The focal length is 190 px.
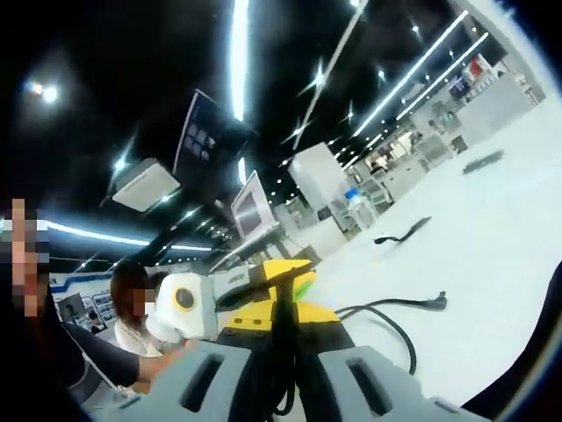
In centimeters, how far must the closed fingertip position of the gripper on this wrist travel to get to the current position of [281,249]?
78.8

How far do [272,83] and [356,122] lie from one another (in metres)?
3.050

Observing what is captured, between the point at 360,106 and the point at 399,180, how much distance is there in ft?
9.543

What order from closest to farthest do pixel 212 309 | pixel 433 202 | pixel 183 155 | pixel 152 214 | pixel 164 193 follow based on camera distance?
pixel 212 309 < pixel 433 202 < pixel 183 155 < pixel 164 193 < pixel 152 214

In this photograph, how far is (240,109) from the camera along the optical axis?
2.150 metres

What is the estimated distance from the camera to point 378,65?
2.745m

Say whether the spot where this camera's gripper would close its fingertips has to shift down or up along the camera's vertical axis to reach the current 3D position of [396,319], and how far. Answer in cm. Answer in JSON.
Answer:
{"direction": "down", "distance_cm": 5.7}

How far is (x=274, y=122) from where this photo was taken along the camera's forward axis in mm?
3349

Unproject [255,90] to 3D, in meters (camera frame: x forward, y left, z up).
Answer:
(2.376, 0.555, 1.838)

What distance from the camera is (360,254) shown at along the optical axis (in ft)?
1.353

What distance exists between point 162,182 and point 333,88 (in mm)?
3560

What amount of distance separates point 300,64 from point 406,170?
224.1cm

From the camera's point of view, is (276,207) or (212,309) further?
(276,207)

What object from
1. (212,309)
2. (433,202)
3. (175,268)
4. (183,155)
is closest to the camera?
(212,309)

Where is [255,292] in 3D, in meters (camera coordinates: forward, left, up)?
(0.174, 0.037, -0.082)

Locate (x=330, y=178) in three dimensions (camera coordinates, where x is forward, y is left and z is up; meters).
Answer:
(4.690, -1.012, 0.863)

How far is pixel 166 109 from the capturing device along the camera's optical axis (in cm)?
165.8

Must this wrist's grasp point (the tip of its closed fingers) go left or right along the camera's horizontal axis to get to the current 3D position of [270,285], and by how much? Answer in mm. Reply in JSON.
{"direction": "left", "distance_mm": 32}

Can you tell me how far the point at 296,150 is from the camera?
189.26 inches

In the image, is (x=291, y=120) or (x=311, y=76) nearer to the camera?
(x=311, y=76)

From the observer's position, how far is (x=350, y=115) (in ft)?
14.342

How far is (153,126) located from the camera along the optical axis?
172.1 cm

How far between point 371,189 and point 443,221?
3.096 meters

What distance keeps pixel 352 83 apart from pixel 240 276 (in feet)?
14.189

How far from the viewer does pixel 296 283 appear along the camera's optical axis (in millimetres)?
158

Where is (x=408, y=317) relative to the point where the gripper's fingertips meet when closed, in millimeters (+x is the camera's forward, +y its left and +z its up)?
(8, -106, -51)

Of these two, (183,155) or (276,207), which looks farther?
(276,207)
